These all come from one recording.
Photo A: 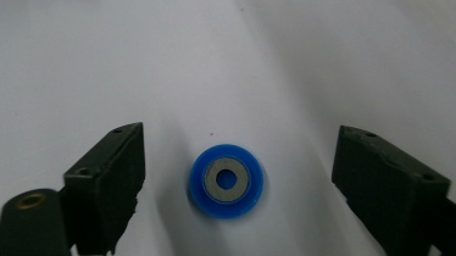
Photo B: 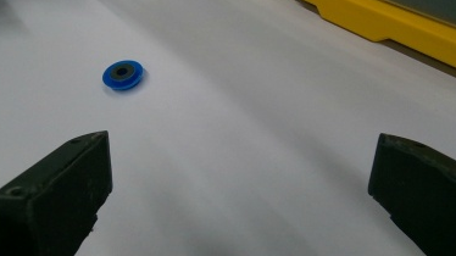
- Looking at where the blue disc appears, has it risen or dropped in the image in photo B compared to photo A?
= risen
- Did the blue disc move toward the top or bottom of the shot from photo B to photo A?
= bottom
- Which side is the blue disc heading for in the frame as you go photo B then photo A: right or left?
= right
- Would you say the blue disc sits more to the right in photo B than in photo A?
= no
